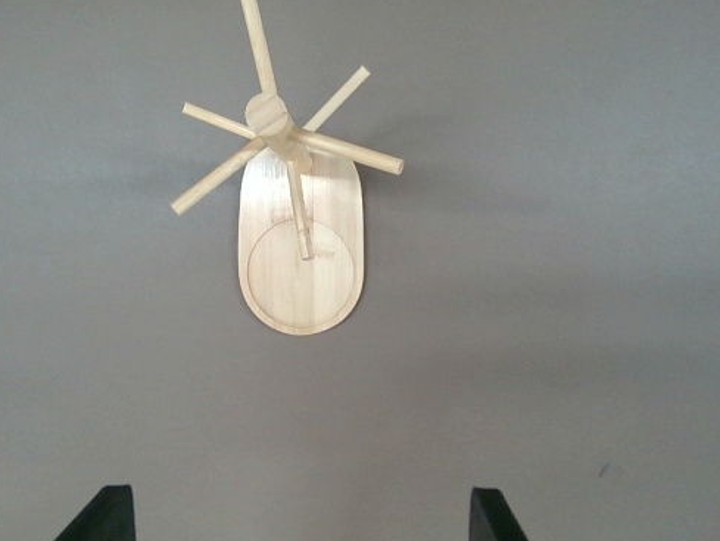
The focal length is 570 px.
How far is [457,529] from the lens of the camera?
0.670 metres

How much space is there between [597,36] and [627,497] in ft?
1.712

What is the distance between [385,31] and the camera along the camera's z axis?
61.4 centimetres

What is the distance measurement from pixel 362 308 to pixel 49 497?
0.440 metres

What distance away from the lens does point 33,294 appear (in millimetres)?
626

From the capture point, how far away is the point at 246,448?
65.3cm

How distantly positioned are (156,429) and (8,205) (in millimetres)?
300

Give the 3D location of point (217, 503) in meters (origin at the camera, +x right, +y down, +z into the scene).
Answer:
(-0.171, 0.278, 0.658)

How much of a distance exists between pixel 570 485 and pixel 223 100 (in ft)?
1.936

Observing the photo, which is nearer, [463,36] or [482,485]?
[463,36]

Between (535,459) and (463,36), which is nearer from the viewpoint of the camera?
(463,36)

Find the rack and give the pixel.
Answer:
[299, 235]

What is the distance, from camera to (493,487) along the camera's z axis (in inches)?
26.19

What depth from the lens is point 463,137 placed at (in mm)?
627

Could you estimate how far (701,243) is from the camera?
2.117ft

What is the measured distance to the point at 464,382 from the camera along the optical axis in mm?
652

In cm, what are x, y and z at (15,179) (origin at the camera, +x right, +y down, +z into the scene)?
(-37.8, -10.0, 61.4)

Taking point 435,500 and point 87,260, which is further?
point 435,500
